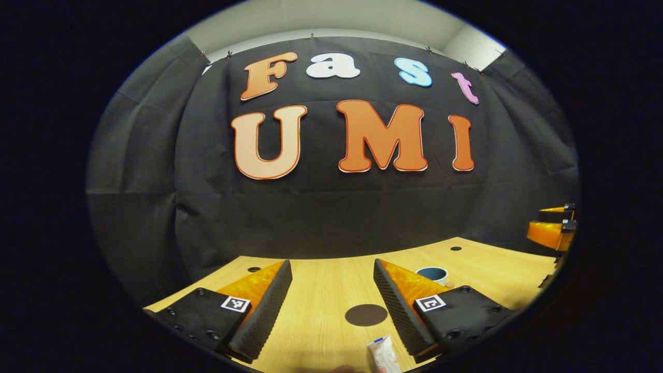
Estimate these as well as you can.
distance from camera to the wood-grain tabletop at [321, 290] (centimeters)? No need to be exact.
Answer:
Its depth is about 36 centimetres.
distance from camera to point [455, 142] (centimeters)? No need to be exact.
Answer:
Its depth is about 68 centimetres.
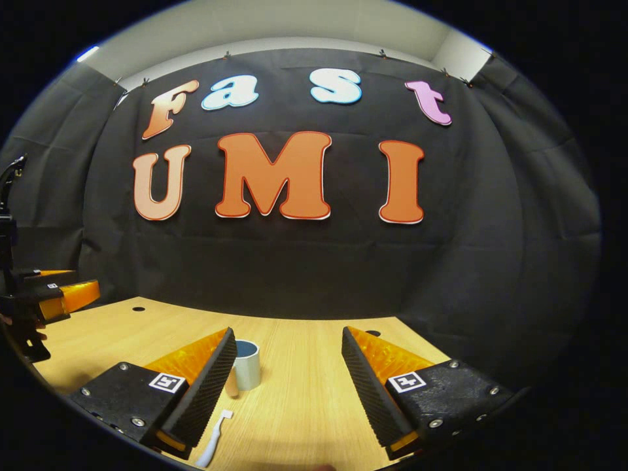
distance from camera to point [417, 227] (centimeters)? No need to be exact.
Answer:
Its depth is about 62 centimetres.
distance from camera to the cup at [246, 365] (centimeters)? No need to be exact.
Answer:
Its depth is about 27 centimetres.
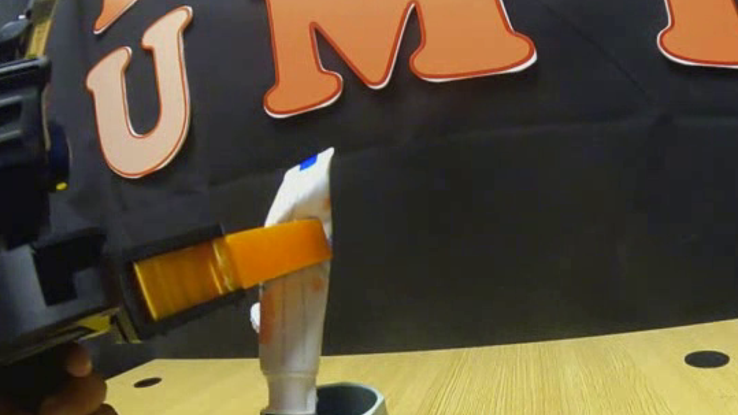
distance from camera to point [423, 336] (centimeters)? No need to be exact.
Answer:
Its depth is about 58 centimetres.
distance from camera to the toothpaste tube at [293, 317] (centimeters)? No need to be exact.
Answer:
Its depth is about 20 centimetres.
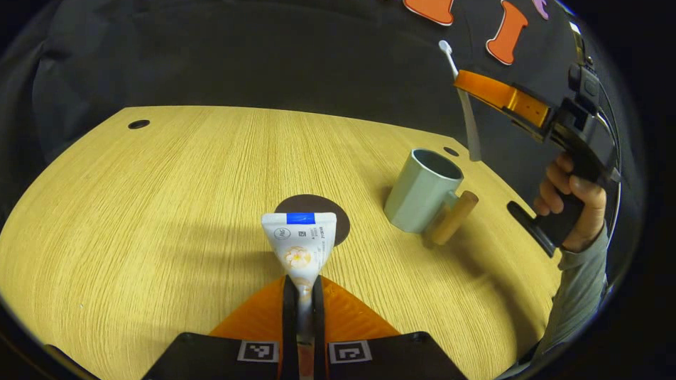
distance from camera to the toothpaste at [300, 240] (centimeters)? No need to be exact.
Answer:
Its depth is about 13 centimetres.
distance from camera to point [250, 199] (centimeters)? No need to be exact.
Answer:
Its depth is about 27 centimetres.
